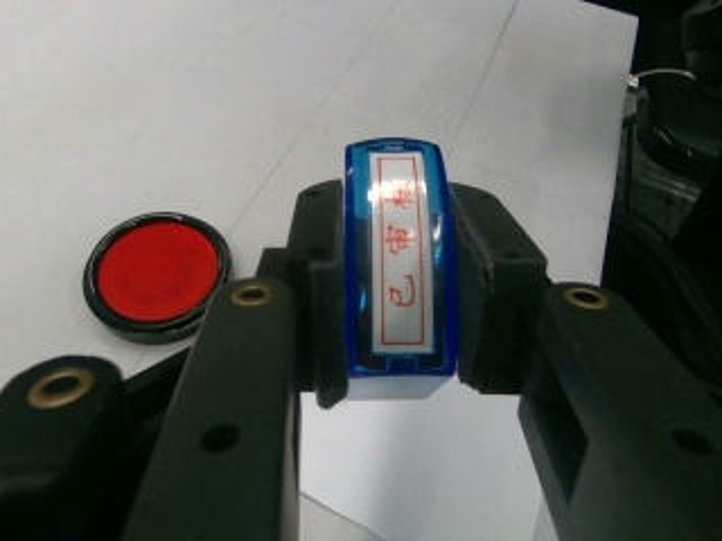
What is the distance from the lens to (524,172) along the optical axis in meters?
0.316

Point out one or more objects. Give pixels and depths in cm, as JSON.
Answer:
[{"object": "blue stamp", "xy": [402, 271], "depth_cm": 10.0}]

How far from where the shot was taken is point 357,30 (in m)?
0.378

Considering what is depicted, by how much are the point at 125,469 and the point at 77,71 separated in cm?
33.6

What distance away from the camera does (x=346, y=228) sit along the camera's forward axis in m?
0.103

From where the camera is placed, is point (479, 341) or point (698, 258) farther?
point (698, 258)

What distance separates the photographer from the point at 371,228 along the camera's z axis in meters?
0.102

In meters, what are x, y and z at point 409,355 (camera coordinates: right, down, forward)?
(0.010, 0.017, 0.100)

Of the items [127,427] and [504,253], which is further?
[504,253]

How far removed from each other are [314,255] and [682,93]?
2.973 ft

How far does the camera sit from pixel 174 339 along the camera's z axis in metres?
0.225

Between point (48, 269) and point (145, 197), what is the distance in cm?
6.1

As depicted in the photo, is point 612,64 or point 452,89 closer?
point 452,89

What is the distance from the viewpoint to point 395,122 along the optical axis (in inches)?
12.88

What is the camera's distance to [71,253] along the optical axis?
0.810 ft

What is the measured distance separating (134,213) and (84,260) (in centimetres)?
3.6

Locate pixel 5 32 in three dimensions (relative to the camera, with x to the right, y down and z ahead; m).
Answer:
(-0.242, -0.162, 0.330)

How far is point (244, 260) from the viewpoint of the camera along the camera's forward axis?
0.256 metres
